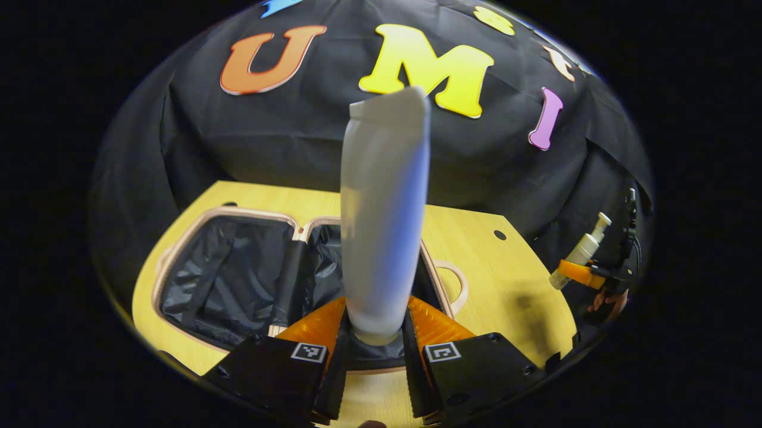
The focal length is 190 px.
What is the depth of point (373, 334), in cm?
9.8
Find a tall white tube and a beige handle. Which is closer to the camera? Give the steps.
Tall white tube: at (384, 214), depth ≈ 6.6 cm
Beige handle: at (452, 285), depth ≈ 34.8 cm
Depths: 6.6 < 34.8
Closer to the camera: tall white tube
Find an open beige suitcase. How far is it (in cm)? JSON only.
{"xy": [238, 276], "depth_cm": 20.5}
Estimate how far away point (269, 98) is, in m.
0.32
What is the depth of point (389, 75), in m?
0.32
